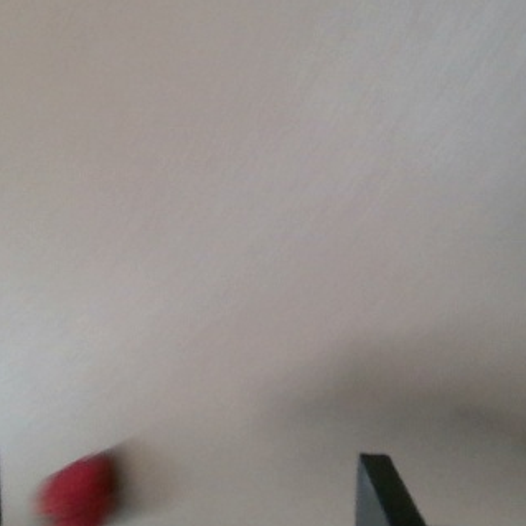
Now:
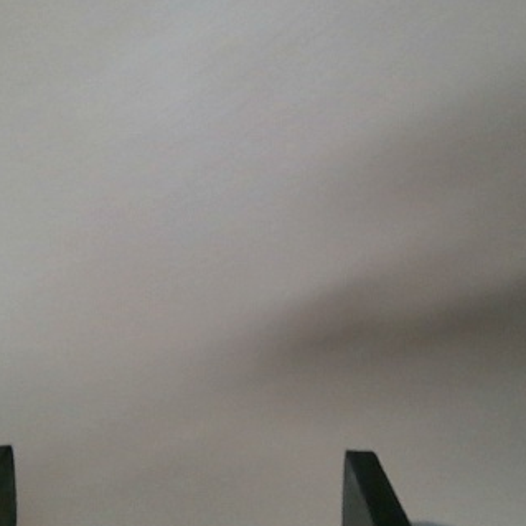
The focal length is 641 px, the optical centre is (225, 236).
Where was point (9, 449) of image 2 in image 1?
on the gripper
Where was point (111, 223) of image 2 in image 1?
[388, 117]
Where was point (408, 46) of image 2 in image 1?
out of view
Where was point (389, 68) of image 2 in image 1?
out of view
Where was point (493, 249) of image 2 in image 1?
out of view
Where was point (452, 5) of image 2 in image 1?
out of view
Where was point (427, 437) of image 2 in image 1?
out of view
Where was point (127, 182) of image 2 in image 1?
[412, 49]
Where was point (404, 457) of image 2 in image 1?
out of view
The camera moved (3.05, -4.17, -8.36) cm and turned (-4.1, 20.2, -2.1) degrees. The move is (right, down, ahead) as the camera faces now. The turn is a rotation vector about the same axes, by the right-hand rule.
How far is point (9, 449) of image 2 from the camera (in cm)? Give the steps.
In image 1: it moves with the camera, so can't triangulate
Depth ≈ 14.9 cm
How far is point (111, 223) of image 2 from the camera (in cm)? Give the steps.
In image 1: (388, 117)
Lens distortion: small
Corrected for the turn = (388, 117) rotated by (4.1, -20.2, 2.1) degrees = (164, 74)
Disparity in y = 74 - 223 = -149 px
Pixels from centre = 74 - 236 = -162 px
Depth = (focal length · move down - pixels from centre · move ahead) / disparity = (641 · (-4.17) - (-162) · (-8.36)) / (-149) = (-2672.97 - 1354.32) / (-149) = -4027.29 / (-149) = 27.0 cm
